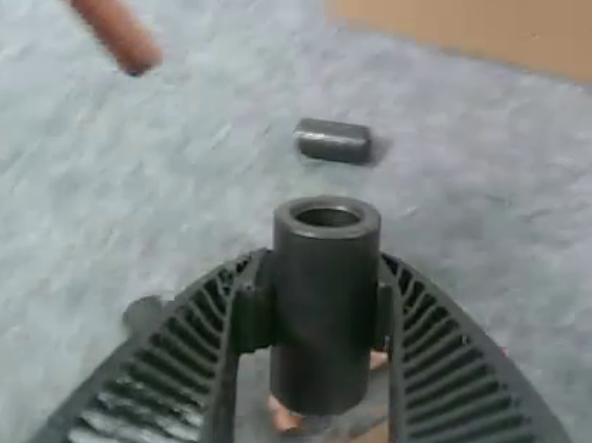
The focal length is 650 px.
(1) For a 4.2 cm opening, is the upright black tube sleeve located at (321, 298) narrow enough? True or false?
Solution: True
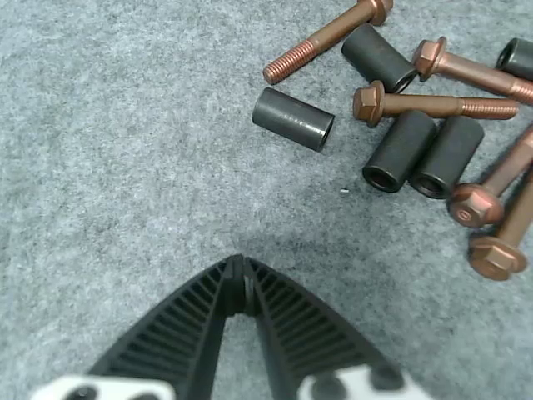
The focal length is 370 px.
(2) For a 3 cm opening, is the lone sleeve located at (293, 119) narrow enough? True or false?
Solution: True
